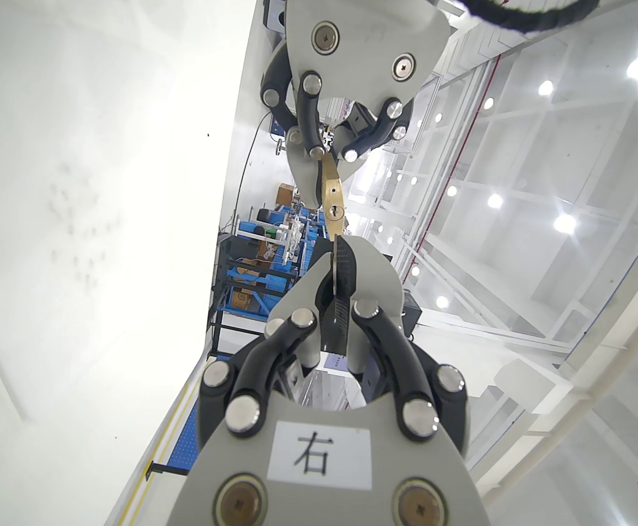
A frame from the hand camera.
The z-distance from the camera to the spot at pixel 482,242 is 4.84 m.
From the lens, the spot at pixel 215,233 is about 0.52 m away.
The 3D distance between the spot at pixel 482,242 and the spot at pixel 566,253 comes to 1.41 m.
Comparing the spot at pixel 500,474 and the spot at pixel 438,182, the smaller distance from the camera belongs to the spot at pixel 500,474.
